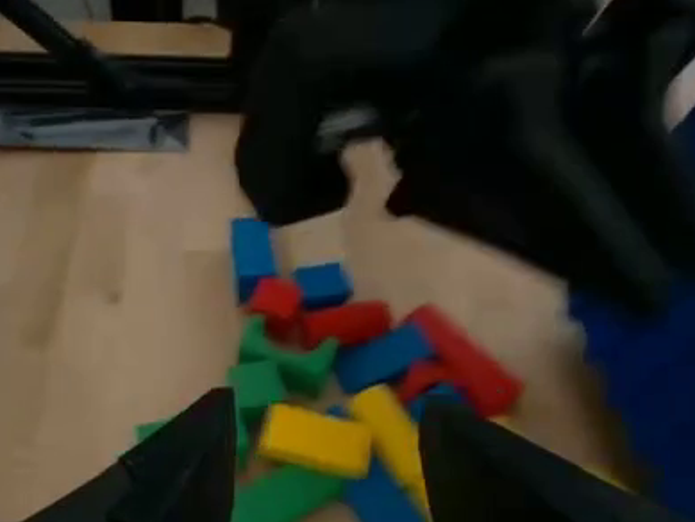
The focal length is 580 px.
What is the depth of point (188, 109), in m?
0.570
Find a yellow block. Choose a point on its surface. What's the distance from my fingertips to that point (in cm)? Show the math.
Where the fingertips would meet: pixel (329, 416), depth ≈ 10.9 cm
Yellow block: pixel (313, 440), depth ≈ 33.0 cm
Ahead = object depth − fingertip depth = 33.0 − 10.9 = 22.1 cm
Right of the fingertips ≈ 1.2 cm
Down from the fingertips ≈ 5.1 cm
Straight-line distance = √(ahead² + right² + down²) = √(22.1² + 1.2² + 5.1²) = 22.7 cm
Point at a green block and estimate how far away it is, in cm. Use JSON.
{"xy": [277, 501], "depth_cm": 32.7}
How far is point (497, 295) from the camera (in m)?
0.453
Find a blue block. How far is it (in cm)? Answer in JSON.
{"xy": [254, 260], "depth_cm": 41.7}
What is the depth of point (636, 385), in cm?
32.8
